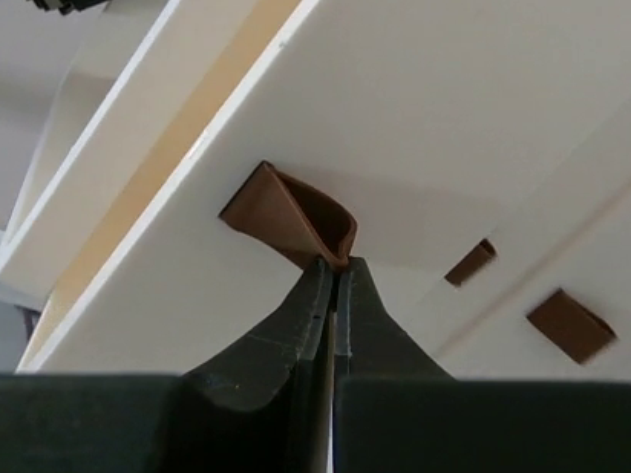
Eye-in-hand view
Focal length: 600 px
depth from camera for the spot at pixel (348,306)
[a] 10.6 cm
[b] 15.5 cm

[a]

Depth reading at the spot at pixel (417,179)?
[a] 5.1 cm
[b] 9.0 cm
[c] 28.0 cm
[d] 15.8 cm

[d]

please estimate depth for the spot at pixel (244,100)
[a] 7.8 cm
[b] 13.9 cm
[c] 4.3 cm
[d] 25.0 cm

[b]

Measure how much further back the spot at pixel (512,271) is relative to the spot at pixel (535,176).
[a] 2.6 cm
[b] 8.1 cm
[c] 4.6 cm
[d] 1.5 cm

[b]

